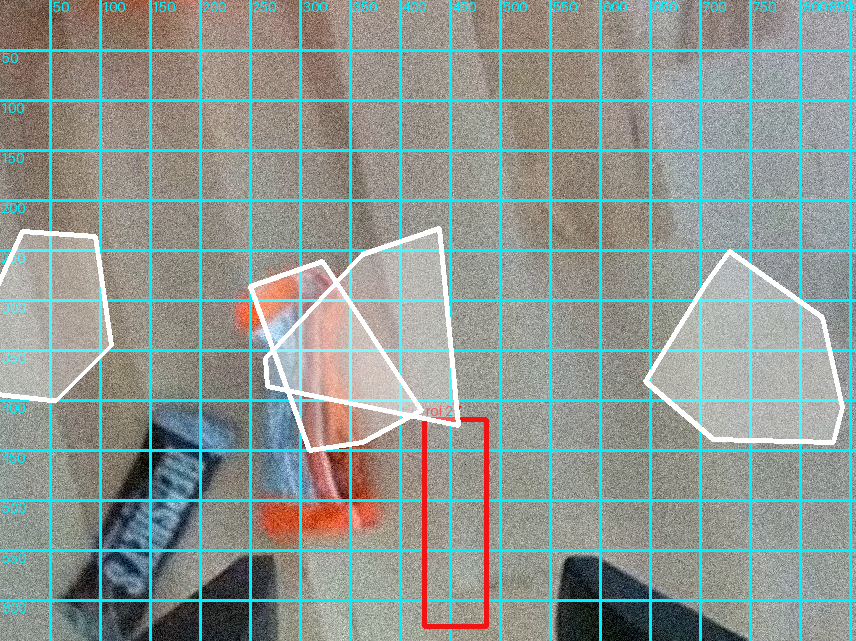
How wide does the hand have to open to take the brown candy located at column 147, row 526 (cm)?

2.6 centimetres

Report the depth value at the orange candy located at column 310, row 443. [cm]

27.3 centimetres

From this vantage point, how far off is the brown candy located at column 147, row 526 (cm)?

29.7 centimetres

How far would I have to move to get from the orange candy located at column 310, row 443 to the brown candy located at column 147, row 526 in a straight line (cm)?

6.6 centimetres

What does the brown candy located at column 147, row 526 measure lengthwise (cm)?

8.5 centimetres

